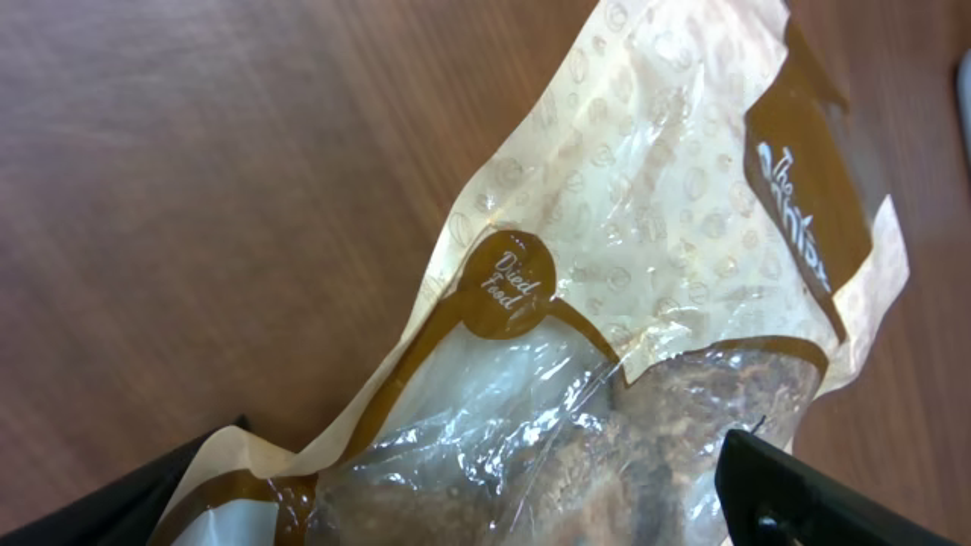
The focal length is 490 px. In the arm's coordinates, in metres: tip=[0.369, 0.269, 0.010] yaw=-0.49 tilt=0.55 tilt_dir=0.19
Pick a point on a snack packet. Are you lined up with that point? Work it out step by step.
Snack packet: at (662, 285)
Spot straight below the gripper: (440, 413)
Gap right in the picture ≈ 0.063 m
Gap up in the picture ≈ 0.027 m
Picture right, in the arm's axes = (cos(yaw), sin(yaw)) = (cos(-0.49), sin(-0.49)) = (0.882, -0.471)
Picture up, in the arm's axes = (-sin(yaw), cos(yaw)) = (0.471, 0.882)
Move = gap right * picture right + gap up * picture up = 0.063 * (0.882, -0.471) + 0.027 * (0.471, 0.882) = (0.068, -0.006) m
Goal = tip + move = (0.369, 0.269) + (0.068, -0.006) = (0.437, 0.263) m
Length of the move = sqrt(0.068^2 + (-0.006)^2) = 0.068 m
Lined up (within 0.02 m)? 0.068 >= 0.02, so no
